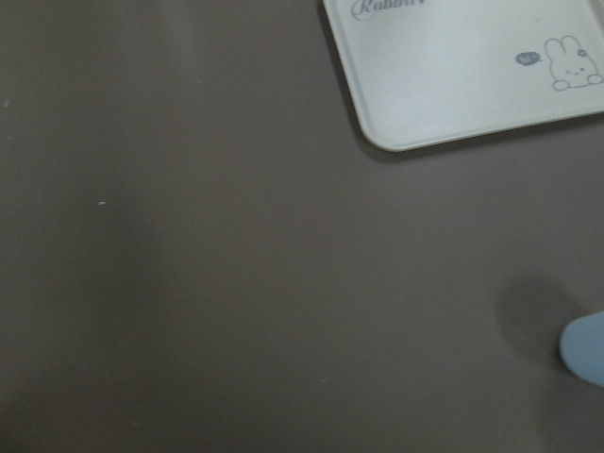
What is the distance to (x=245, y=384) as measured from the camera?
0.375 metres

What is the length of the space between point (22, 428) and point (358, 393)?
0.914ft

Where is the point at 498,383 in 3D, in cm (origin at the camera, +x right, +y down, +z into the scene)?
(17.4, 13.7, 38.9)

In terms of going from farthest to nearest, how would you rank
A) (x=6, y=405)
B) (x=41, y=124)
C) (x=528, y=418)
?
(x=41, y=124) > (x=528, y=418) > (x=6, y=405)

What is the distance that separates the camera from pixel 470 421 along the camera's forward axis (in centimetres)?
37.9

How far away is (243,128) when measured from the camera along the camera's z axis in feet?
1.427

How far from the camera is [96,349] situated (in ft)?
1.228

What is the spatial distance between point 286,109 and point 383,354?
0.254 metres

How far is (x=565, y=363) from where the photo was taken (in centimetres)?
39.4

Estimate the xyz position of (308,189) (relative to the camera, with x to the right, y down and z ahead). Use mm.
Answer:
(5, -38, 423)

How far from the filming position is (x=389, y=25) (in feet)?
1.561

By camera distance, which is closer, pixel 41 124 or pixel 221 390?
pixel 221 390

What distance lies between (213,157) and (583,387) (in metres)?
0.401

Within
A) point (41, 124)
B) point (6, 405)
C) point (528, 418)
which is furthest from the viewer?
point (41, 124)

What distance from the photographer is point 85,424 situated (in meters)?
0.359

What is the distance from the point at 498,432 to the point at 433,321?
10.7cm

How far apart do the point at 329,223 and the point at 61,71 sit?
0.309m

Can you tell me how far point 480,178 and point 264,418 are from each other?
304mm

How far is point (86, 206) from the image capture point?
40.5cm

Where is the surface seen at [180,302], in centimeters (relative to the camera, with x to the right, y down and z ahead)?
(-10.8, 6.5, 38.9)

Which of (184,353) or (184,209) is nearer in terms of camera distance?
(184,353)

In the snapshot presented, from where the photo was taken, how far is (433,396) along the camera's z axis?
383mm
